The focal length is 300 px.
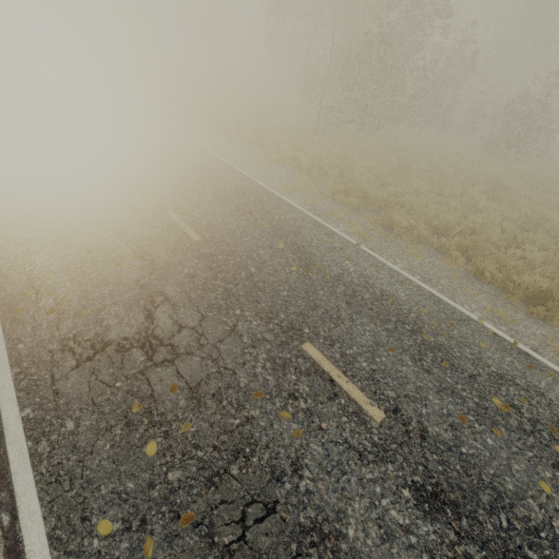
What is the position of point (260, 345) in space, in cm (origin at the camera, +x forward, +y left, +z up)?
(466, 29, -102)

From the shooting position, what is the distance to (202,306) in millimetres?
5139

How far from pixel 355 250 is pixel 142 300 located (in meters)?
5.02

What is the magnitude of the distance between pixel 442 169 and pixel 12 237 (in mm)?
15770

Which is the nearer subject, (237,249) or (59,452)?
(59,452)

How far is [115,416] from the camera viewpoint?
3.56 meters

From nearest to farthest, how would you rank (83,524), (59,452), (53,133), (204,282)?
1. (83,524)
2. (59,452)
3. (204,282)
4. (53,133)

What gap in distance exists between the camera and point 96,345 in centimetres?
429

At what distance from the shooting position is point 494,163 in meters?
17.2

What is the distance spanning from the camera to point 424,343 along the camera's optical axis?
529 centimetres

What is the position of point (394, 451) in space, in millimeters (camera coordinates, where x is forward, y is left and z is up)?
(3683, -1396, -2101)

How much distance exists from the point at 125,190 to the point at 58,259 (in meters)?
3.15

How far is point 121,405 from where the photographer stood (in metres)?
3.67

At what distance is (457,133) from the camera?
2318cm

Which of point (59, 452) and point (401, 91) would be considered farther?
point (401, 91)

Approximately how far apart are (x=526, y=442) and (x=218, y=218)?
279 inches

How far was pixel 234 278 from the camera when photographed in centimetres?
586

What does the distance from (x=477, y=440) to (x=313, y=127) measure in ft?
59.3

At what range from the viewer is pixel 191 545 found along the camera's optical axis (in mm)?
2751

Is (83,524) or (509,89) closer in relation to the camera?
(83,524)

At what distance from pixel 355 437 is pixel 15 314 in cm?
521

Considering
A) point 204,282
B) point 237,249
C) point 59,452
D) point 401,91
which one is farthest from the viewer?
point 401,91

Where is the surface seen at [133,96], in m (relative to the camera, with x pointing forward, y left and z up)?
(18.39, 8.76, 10.93)
